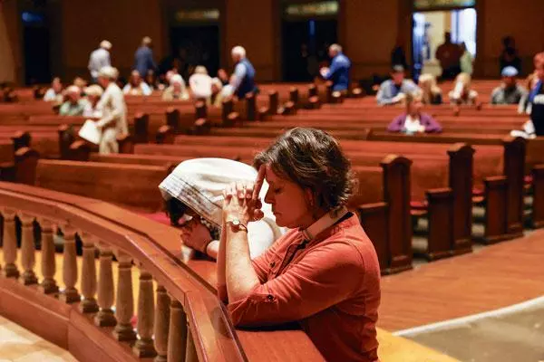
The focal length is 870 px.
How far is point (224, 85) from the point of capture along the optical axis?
15758 millimetres

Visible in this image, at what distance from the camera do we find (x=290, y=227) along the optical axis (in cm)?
220

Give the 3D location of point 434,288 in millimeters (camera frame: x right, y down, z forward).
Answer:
(1006, 664, 5387)

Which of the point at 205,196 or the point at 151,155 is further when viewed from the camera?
the point at 151,155

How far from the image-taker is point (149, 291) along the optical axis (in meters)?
3.30

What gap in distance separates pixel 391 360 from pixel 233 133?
279 inches

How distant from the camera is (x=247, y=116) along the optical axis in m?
11.7

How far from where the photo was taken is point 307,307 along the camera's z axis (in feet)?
6.67

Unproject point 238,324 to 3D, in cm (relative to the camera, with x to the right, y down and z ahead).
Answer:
(-8, 35, 211)

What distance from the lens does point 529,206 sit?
26.2 feet

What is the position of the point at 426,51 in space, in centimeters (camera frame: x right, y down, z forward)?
(350, -294, 1970)

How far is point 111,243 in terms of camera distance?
11.5ft

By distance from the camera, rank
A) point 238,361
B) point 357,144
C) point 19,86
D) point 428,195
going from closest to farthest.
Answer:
point 238,361
point 428,195
point 357,144
point 19,86

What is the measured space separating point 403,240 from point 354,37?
1287cm

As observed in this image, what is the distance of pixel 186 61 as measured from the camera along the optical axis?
20953mm

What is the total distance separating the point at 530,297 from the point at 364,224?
115 centimetres

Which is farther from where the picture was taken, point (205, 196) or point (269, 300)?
point (205, 196)

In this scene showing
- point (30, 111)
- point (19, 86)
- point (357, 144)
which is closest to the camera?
point (357, 144)

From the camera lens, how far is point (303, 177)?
208 centimetres

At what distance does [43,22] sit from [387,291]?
18074mm

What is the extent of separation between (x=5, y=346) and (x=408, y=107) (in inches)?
205

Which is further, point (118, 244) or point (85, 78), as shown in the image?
point (85, 78)

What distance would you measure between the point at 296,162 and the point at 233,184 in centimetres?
25
